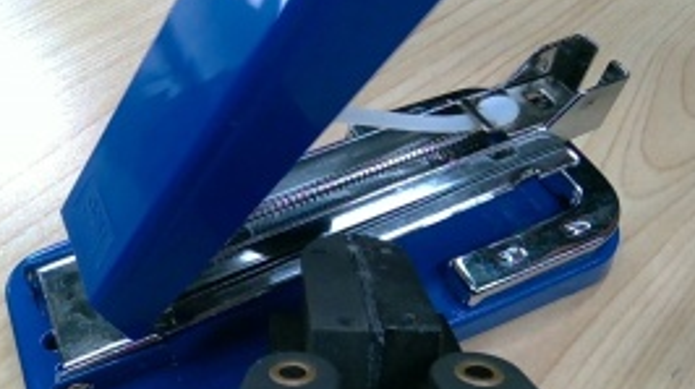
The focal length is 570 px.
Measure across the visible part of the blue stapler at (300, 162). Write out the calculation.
True size ≈ 13.0 cm
Edge pixels: (10, 274), (595, 49)
Size in the image = √((595 - 10)² + (274 - 49)²) = 627 px
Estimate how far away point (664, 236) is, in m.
0.139
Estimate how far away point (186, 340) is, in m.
0.105
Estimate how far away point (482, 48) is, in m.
0.182
